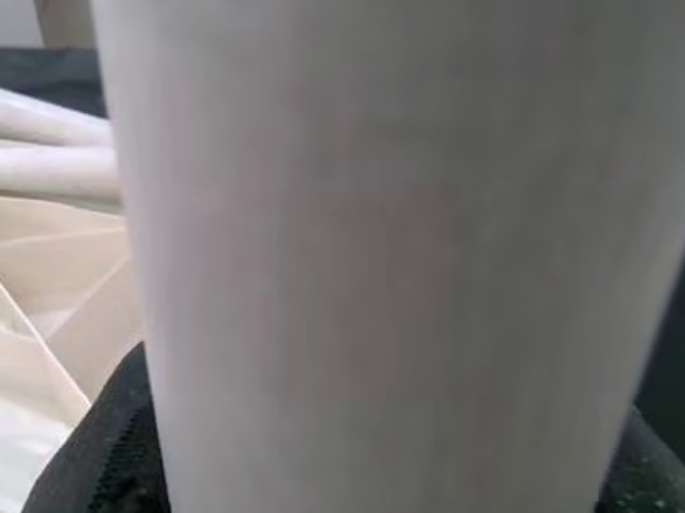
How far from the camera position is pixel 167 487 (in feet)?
0.199

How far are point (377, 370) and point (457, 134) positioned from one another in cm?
2.0

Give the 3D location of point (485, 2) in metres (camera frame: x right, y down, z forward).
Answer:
(0.009, -0.017, 0.047)

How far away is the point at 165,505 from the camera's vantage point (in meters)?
0.061

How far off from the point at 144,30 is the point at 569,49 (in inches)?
1.19

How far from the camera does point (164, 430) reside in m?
0.058

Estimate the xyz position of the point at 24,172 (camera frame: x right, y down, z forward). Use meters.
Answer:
(-0.180, -0.047, 0.373)

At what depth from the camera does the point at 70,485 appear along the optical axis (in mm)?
60

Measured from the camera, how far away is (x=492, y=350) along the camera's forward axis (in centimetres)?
5.6

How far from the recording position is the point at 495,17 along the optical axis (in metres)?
0.047

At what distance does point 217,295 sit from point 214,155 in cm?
1.2

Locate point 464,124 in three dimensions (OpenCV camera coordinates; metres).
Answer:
(0.008, -0.009, 0.049)

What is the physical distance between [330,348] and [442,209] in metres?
0.015

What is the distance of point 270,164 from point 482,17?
1.8 centimetres

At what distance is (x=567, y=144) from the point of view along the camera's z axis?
51mm

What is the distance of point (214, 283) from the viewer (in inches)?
2.22

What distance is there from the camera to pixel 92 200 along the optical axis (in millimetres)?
360

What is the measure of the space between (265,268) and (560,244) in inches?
0.89
